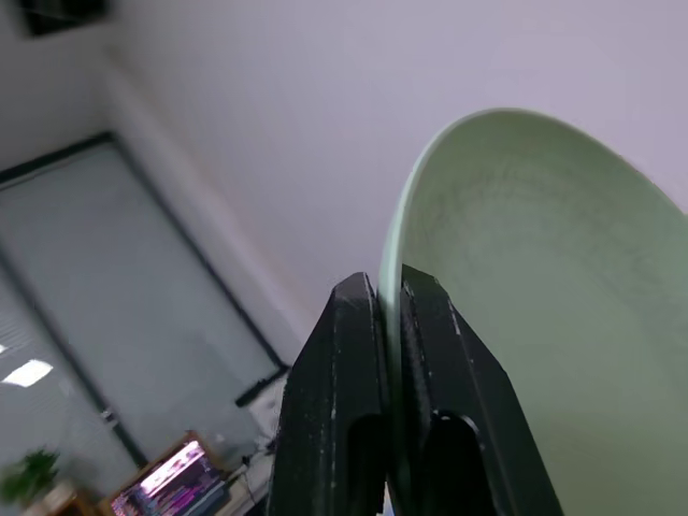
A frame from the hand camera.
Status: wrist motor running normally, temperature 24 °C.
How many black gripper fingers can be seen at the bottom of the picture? Two fingers
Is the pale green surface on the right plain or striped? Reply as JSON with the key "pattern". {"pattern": "plain"}
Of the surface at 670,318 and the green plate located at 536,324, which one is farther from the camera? The surface at 670,318
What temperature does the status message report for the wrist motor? The wrist motor is reported at 24 °C.
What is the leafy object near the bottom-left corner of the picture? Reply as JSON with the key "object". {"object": "plant"}
